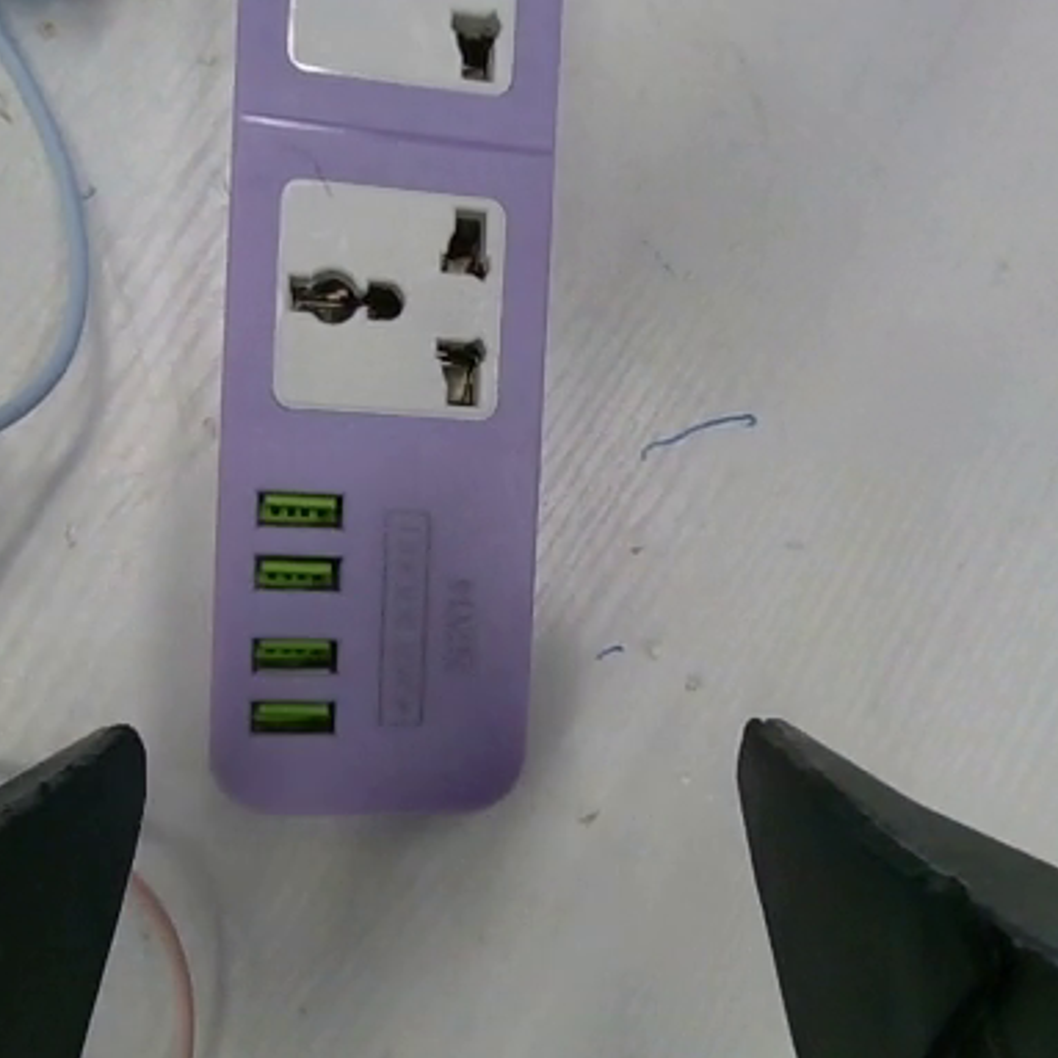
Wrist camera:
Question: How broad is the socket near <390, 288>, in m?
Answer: 0.033 metres

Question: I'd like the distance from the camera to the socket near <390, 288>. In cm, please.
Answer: 16.2 centimetres

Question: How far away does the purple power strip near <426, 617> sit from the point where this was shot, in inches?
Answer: 6.4 inches

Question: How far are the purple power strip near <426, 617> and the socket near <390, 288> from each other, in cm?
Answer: 5.0 centimetres

